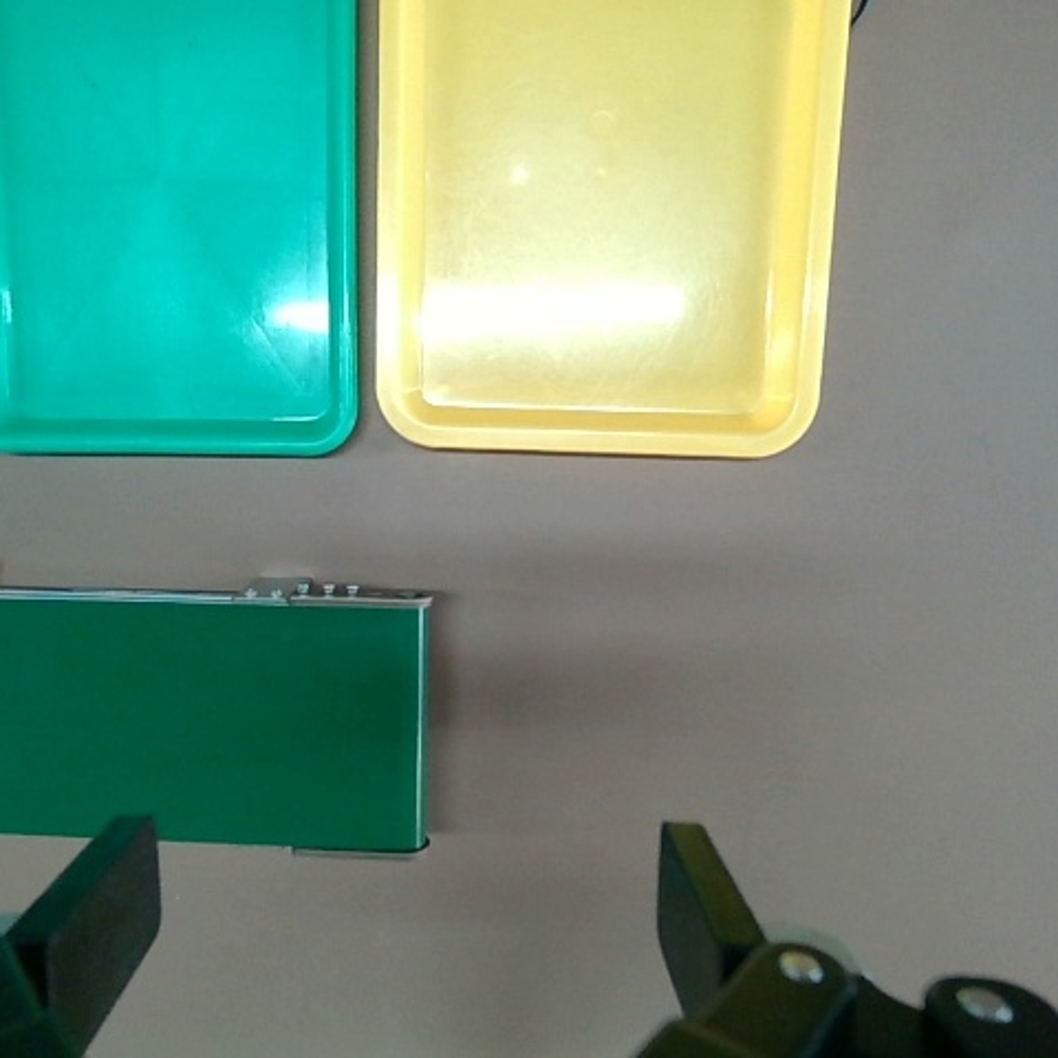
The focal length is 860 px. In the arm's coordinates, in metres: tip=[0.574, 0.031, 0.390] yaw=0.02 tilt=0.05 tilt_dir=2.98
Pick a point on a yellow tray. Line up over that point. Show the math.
Yellow tray: at (609, 223)
Going straight down, the gripper lands at: (479, 559)
Gap right in the picture ~ 0.083 m
Gap up in the picture ~ 0.208 m
Picture right, in the arm's axes = (cos(yaw), sin(yaw)) = (cos(0.02), sin(0.02)) = (1.000, 0.020)
Picture up, in the arm's axes = (-sin(yaw), cos(yaw)) = (-0.020, 1.000)
Move = gap right * picture right + gap up * picture up = 0.083 * (1.000, 0.020) + 0.208 * (-0.020, 1.000) = (0.079, 0.210) m
Target = tip + move = (0.574, 0.031) + (0.079, 0.210) = (0.653, 0.241) m
Length of the move = sqrt(0.079**2 + 0.210**2) = 0.224 m
Already lined up (within 0.02 m)? 0.224 >= 0.02, so no
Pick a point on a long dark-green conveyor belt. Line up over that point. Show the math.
Long dark-green conveyor belt: at (95, 706)
Going straight down, the gripper lands at: (479, 559)
Gap right in the picture ~ -0.227 m
Gap up in the picture ~ -0.075 m
Picture right, in the arm's axes = (cos(yaw), sin(yaw)) = (cos(0.02), sin(0.02)) = (1.000, 0.020)
Picture up, in the arm's axes = (-sin(yaw), cos(yaw)) = (-0.020, 1.000)
Move = gap right * picture right + gap up * picture up = -0.227 * (1.000, 0.020) + (-0.075) * (-0.020, 1.000) = (-0.226, -0.080) m
Target = tip + move = (0.574, 0.031) + (-0.226, -0.080) = (0.348, -0.049) m
Length of the move = sqrt((-0.226)**2 + (-0.080)**2) = 0.240 m
Already lined up (within 0.02 m)? 0.240 >= 0.02, so no
